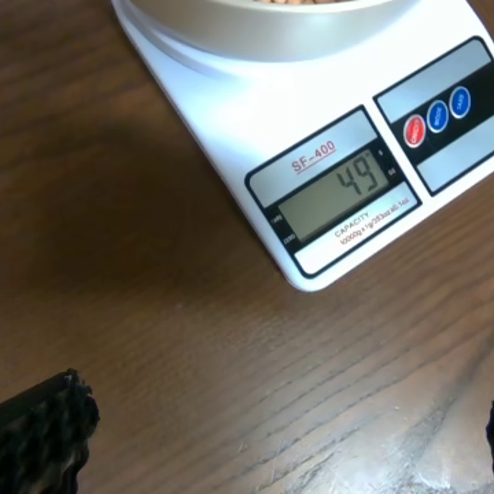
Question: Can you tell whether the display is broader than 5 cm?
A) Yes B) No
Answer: B

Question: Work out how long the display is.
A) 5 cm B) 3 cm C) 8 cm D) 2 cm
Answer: A

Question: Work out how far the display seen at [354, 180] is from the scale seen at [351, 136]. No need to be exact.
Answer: 2 cm

